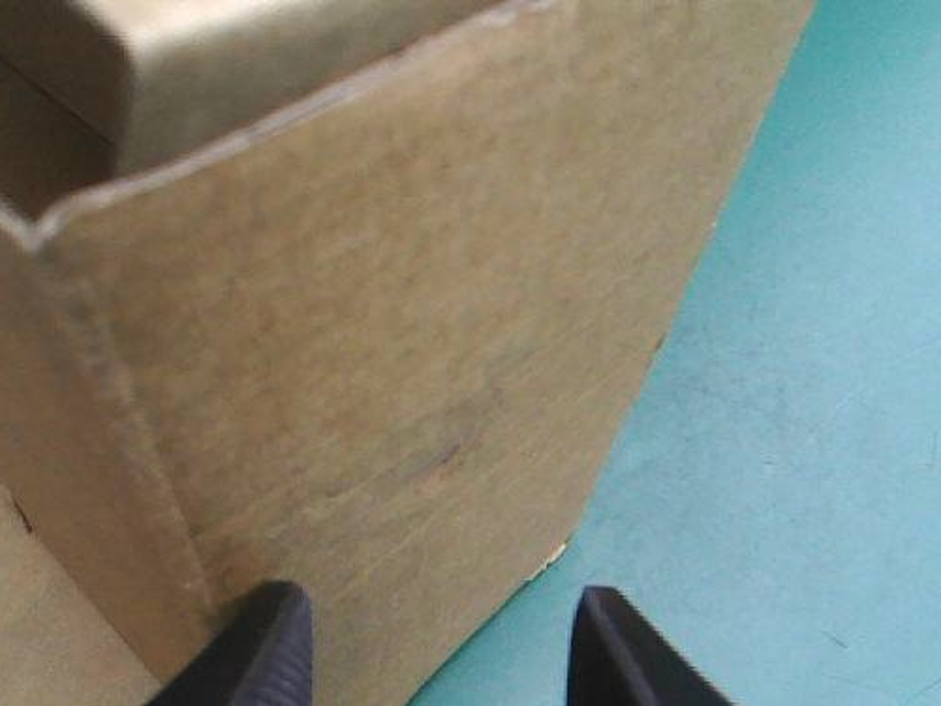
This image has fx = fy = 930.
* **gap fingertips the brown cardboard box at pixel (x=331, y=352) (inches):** 1.9
